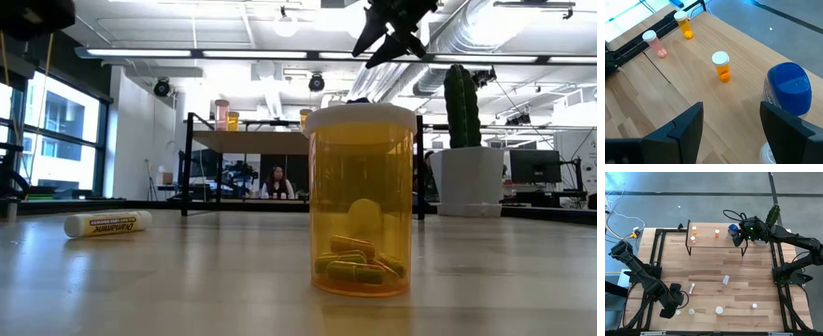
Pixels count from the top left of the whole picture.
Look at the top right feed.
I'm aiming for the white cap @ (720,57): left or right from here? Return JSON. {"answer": "left"}
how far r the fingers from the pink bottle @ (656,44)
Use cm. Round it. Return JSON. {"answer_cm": 26}
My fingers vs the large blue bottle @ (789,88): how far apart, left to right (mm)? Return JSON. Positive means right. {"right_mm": 65}
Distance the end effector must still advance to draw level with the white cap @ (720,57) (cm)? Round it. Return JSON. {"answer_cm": 13}
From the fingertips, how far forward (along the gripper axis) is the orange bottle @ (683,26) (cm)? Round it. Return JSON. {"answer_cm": 25}
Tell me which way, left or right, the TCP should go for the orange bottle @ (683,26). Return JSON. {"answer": "left"}
